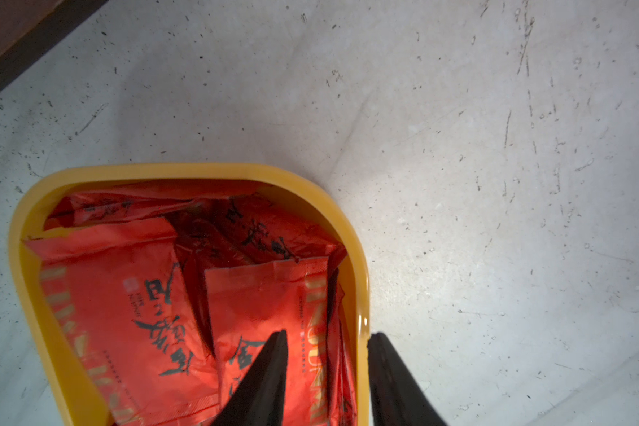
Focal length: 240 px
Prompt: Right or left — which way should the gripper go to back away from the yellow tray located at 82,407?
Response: right

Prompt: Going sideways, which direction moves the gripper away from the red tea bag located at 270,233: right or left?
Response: right

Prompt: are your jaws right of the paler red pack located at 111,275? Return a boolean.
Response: true

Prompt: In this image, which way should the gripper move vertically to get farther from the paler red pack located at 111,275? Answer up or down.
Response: down

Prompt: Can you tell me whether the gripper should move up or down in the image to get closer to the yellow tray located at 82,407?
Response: down

